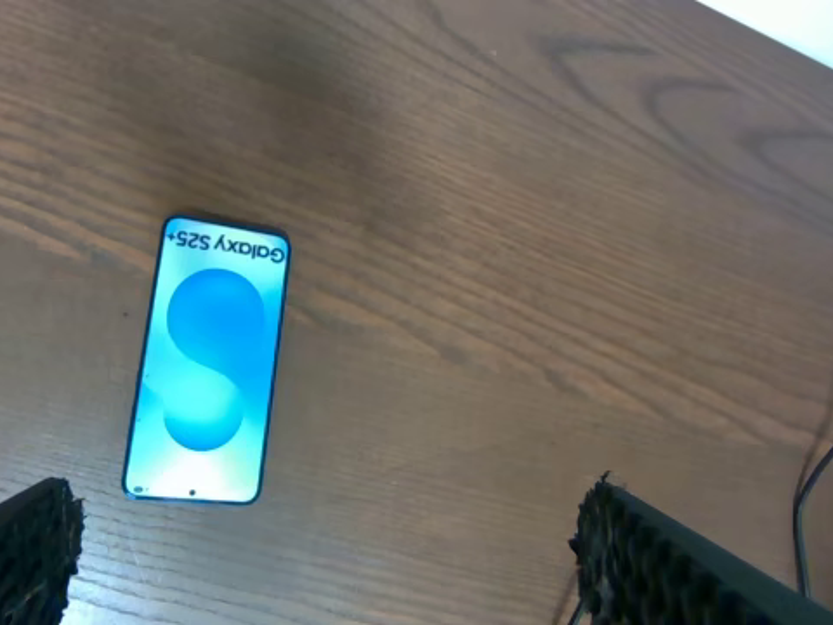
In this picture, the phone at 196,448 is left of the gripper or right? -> Left.
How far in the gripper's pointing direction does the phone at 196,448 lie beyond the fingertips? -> Roughly 18 centimetres.
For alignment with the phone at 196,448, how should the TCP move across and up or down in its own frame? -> 8 centimetres to the left, then 13 centimetres down.
